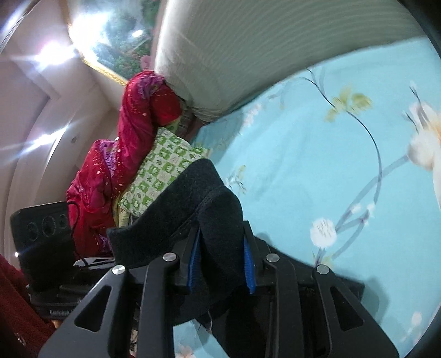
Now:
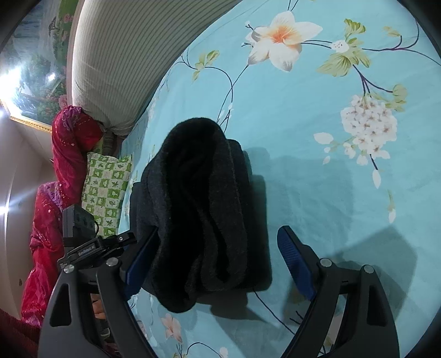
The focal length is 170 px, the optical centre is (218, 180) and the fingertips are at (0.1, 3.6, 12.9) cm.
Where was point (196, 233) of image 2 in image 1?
out of view
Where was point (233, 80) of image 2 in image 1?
[383, 165]
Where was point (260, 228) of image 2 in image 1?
out of view
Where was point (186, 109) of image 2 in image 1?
[307, 156]
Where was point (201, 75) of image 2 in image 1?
[340, 120]
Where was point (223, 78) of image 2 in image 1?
[371, 151]
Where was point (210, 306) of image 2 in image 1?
out of view
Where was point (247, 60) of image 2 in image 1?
[407, 147]
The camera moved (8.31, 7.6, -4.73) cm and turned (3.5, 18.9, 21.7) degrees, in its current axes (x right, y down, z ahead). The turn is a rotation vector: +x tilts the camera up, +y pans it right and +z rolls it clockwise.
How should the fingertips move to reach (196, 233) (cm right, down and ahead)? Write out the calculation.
In image 1: out of view, so can't triangulate
Depth by eye ≈ 10.0 cm
Right of the camera = (x - centre x) · depth / focal length = (196 - 218) · 10.0 / 170 = -1.3 cm
Down from the camera = (y - centre y) · depth / focal length = (233 - 180) · 10.0 / 170 = 3.1 cm
From the fingertips = (right, down, depth) - fingertips = (-1.3, 3.1, 10.0) - (0.1, 3.6, 12.9) = (-1.4, -0.5, -2.9) cm
Would closing now pinch that exact spot? maybe
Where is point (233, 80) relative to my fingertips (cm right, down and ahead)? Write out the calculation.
In image 1: (383, 165)
Lens distortion: large, but it has little effect on this depth
With the camera's turn undone = (383, 165) rotated by (-3.5, -18.9, -21.7) degrees = (287, 139)
Disparity in y = 139 - 80 = 59 px
Pixels from centre = 139 - 180 = -41 px
Depth = (focal length · move down - pixels from centre · move ahead) / disparity = (170 · 7.6 - (-41) · (-4.73)) / 59 = (1292 - 193.93) / 59 = 1098.07 / 59 = 18.6 cm
Right of the camera ≈ 1.8 cm
Down from the camera ≈ -12.7 cm
From the fingertips = (right, down, depth) - fingertips = (1.8, -12.7, 18.6) - (0.1, 3.6, 12.9) = (1.7, -16.3, 5.7) cm
Would closing now pinch that exact spot? no
